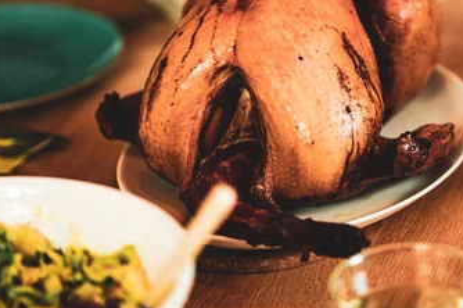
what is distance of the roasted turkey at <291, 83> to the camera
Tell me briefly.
Estimated at 1067 millimetres.
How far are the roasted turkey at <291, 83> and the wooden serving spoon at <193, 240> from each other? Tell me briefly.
Roughly 179 millimetres.
